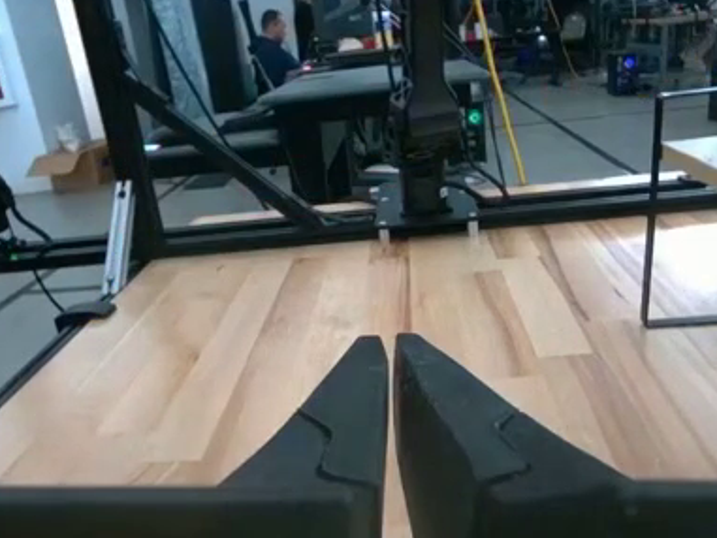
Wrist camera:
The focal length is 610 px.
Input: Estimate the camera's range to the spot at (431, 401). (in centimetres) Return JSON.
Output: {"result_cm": 7.9}
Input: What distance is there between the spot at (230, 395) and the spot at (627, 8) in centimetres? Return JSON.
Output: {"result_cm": 532.7}
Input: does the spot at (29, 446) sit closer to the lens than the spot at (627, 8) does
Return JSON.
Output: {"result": true}
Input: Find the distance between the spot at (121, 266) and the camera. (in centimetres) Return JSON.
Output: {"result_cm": 71.4}
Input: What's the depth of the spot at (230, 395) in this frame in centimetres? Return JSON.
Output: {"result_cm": 46.5}
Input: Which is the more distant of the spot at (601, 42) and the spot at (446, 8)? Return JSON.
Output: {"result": "spot at (601, 42)"}
